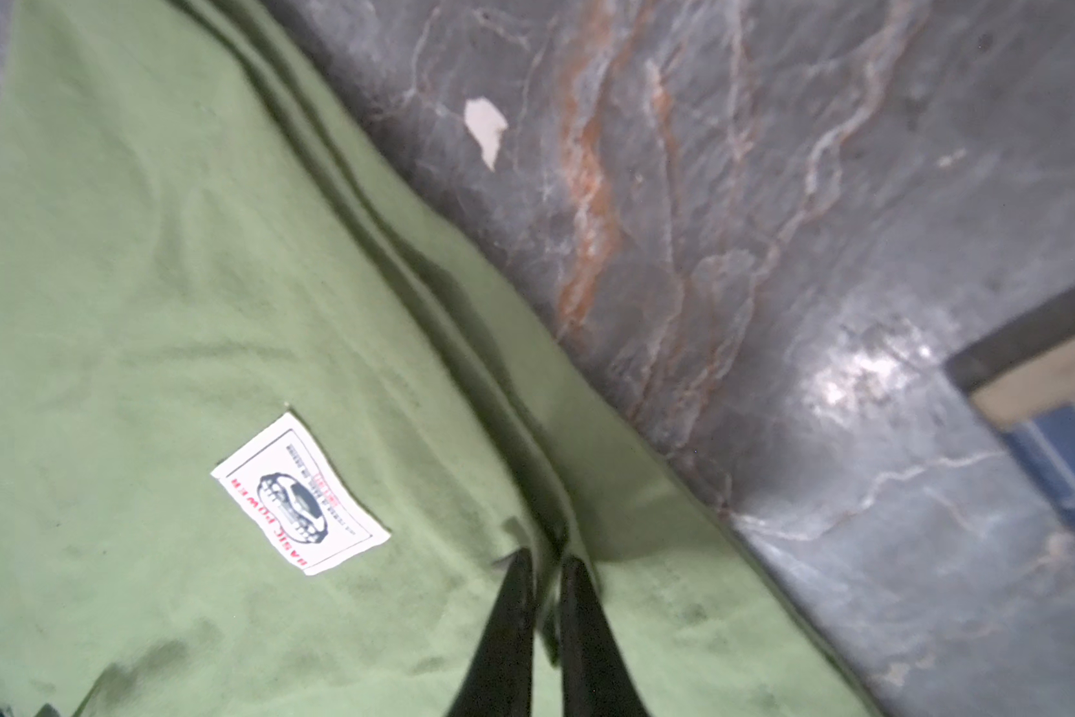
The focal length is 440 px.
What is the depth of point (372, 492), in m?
0.105
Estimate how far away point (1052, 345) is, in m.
0.064
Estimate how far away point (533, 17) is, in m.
0.070
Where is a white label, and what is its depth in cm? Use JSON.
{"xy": [278, 478], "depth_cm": 11.0}
